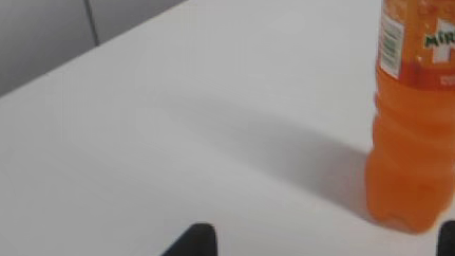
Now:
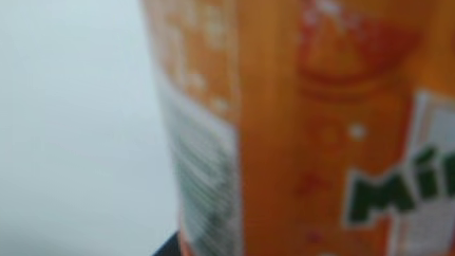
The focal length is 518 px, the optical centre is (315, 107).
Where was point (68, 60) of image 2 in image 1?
[307, 43]
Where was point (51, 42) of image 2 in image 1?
[298, 33]
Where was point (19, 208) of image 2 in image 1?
[288, 102]
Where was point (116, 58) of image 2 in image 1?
[331, 44]
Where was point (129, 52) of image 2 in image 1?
[338, 42]
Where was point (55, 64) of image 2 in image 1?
[300, 43]
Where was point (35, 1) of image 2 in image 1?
[289, 11]
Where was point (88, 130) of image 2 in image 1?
[317, 76]
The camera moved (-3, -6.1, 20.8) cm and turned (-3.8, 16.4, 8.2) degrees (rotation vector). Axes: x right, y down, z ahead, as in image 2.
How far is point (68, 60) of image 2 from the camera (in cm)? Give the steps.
Match in image 1: (307, 43)
Lens distortion: small
With the camera's turn undone = (307, 43) rotated by (3.8, -16.4, -8.2) degrees = (141, 17)
Parallax in x = 141 - 68 = 73 px
Pixels from centre = 141 - 315 = -174 px
Depth = (focal length × move right - pixels from centre × move ahead) / parallax = (518 × (-3) - (-174) × 20.8) / 73 = (-1554 - (-3619.2)) / 73 = 2065.2 / 73 = 28.3 cm
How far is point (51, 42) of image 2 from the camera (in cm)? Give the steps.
Match in image 1: (298, 33)
Lens distortion: small
With the camera's turn undone = (298, 33) rotated by (3.8, -16.4, -8.2) degrees = (129, 7)
Parallax in x = 129 - 51 = 78 px
Pixels from centre = 129 - 315 = -186 px
Depth = (focal length × move right - pixels from centre × move ahead) / parallax = (518 × (-3) - (-186) × 20.8) / 78 = (-1554 - (-3868.8)) / 78 = 2314.8 / 78 = 29.7 cm
